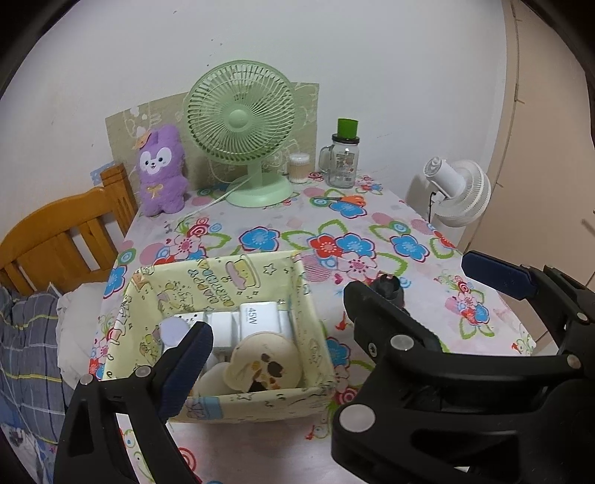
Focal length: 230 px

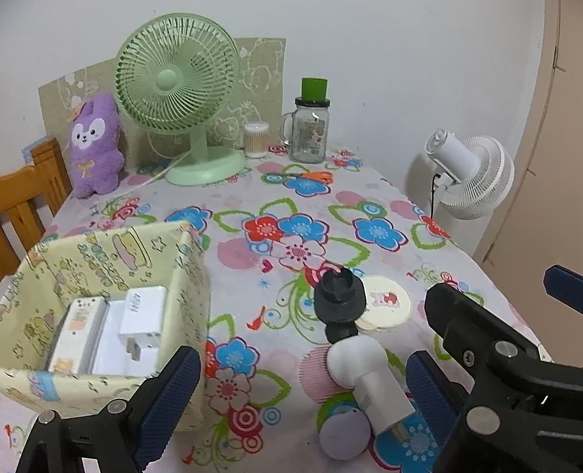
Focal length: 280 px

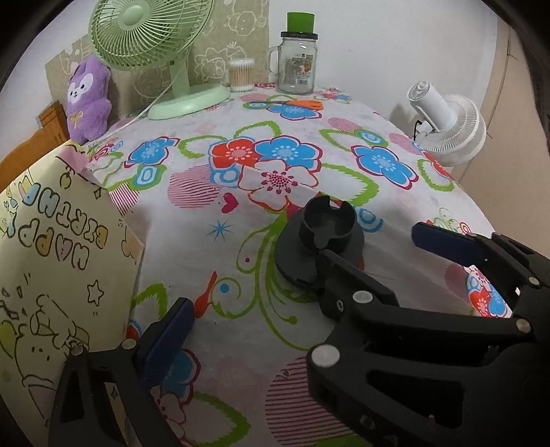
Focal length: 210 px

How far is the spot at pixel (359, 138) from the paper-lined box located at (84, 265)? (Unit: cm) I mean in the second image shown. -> 72.8 centimetres
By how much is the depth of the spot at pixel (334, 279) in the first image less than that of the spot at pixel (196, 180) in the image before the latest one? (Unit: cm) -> 15.7 centimetres
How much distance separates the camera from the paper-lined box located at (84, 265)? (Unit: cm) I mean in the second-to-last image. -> 22.8 centimetres
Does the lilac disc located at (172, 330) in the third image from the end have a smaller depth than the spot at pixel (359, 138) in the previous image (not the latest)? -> yep
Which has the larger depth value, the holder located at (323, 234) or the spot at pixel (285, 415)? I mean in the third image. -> the holder located at (323, 234)
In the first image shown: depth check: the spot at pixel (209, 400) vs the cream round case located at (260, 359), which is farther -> the cream round case located at (260, 359)
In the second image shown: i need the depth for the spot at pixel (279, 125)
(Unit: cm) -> 66.4 centimetres
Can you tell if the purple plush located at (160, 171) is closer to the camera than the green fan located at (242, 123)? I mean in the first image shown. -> nope
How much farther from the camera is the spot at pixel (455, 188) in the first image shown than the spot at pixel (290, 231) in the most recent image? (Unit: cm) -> 52.7 centimetres
